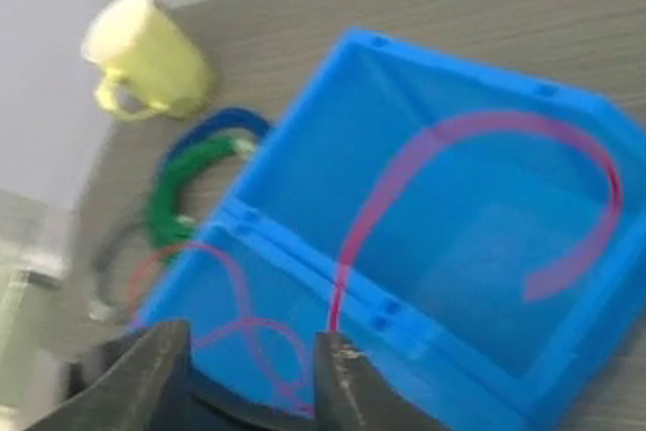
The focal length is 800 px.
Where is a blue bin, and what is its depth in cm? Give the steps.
Pixel: (464, 308)
Edge pixels: (270, 136), (592, 375)
Size in the image = √((592 - 270)² + (375 - 136)²) = 401 px
Real size ≈ 24.8 cm
Depth = focal length · real size / size in the image = 800 · 24.8 / 401 = 49.5 cm
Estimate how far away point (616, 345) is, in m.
0.440
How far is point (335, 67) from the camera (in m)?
0.530
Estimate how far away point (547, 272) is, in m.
0.485
